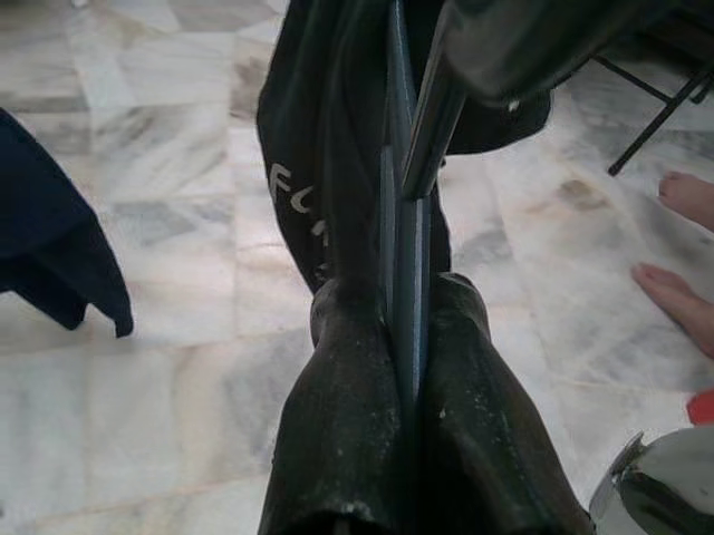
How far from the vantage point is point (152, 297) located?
884 millimetres

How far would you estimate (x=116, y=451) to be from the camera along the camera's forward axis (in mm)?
750

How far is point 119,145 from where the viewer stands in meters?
1.07

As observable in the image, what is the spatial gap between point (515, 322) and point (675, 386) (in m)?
0.32

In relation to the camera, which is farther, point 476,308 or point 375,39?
point 375,39

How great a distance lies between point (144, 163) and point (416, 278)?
1.13 metres

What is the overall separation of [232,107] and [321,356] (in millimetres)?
1213

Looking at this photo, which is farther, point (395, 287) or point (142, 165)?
point (142, 165)

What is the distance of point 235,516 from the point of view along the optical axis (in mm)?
717

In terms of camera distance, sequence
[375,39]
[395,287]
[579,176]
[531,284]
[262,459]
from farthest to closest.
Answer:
1. [579,176]
2. [531,284]
3. [262,459]
4. [375,39]
5. [395,287]

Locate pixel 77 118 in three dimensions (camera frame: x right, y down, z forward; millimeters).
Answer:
(-701, -384, 1110)

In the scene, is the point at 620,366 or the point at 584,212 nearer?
the point at 620,366

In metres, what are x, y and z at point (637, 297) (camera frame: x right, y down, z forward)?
(0.596, 0.054, 0.944)

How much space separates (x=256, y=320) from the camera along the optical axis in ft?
2.86

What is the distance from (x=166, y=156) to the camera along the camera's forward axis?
1061 mm

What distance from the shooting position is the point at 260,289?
90.4 centimetres

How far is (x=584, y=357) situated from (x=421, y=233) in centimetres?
92.5

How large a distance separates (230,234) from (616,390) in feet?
2.74

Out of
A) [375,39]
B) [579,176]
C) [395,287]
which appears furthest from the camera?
[579,176]

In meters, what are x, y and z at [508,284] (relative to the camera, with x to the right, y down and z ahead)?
(0.319, 0.028, 0.944)

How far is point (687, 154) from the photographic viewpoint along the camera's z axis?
45.77 inches

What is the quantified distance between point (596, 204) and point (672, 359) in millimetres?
383

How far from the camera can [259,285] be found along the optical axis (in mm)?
907
